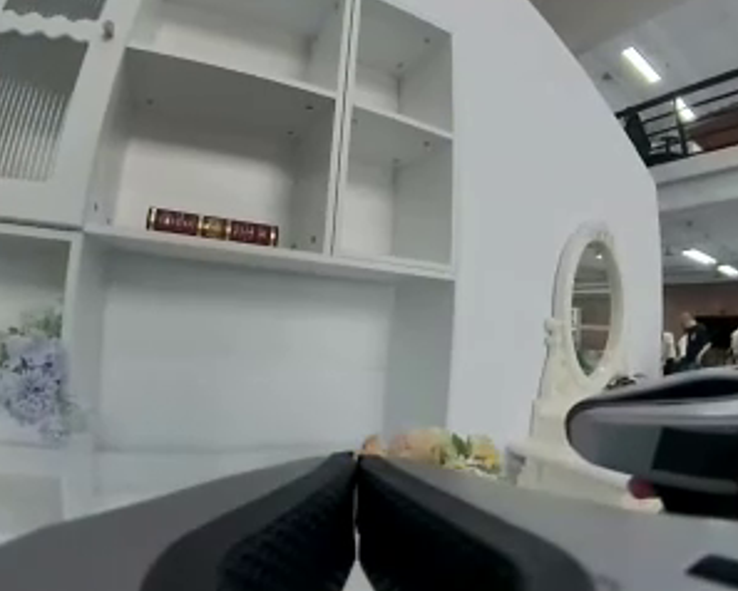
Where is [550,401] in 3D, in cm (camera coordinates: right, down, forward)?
(67.3, 39.6, 131.3)

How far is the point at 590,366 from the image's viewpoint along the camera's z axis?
5.010 ft

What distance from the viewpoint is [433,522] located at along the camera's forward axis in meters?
0.07

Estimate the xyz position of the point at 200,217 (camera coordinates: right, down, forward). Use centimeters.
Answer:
(-28.4, -13.1, 58.9)

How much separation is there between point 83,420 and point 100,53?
56.5 cm

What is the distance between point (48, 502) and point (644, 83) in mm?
6795

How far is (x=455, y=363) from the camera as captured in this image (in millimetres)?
809

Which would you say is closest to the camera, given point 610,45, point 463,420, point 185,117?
point 185,117

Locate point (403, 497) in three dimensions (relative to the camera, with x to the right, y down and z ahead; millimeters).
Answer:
(9, 50, 87)

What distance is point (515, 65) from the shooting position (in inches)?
51.87

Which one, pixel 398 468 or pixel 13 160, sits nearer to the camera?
pixel 398 468

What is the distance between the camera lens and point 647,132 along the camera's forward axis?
3.83 metres

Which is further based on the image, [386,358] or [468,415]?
[468,415]

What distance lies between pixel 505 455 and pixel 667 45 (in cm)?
574.6

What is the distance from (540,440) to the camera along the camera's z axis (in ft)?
4.11

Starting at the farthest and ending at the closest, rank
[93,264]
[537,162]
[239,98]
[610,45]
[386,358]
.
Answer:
[610,45] → [537,162] → [386,358] → [239,98] → [93,264]

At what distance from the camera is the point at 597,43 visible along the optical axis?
3788 millimetres

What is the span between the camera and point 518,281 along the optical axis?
1.26m

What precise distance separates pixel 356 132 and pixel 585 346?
1.34m

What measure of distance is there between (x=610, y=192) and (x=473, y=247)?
108.0cm

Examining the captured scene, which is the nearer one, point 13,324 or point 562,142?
point 13,324

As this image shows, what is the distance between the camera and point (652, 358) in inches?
74.43

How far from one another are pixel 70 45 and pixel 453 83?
2.637 ft
